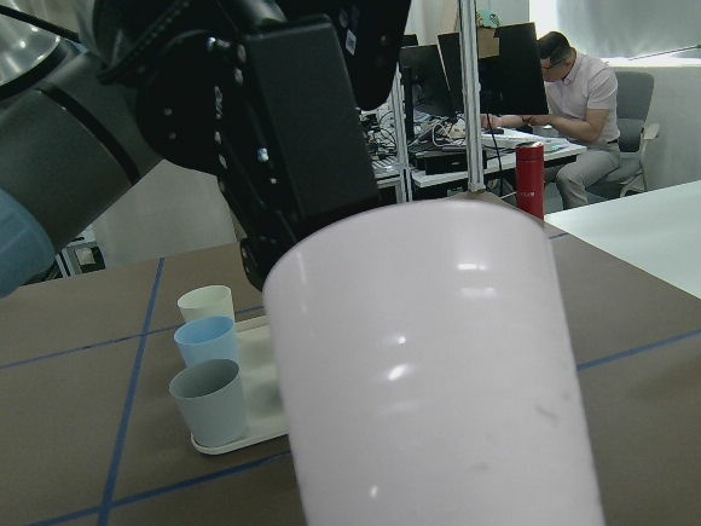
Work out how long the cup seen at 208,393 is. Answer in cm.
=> 9.6
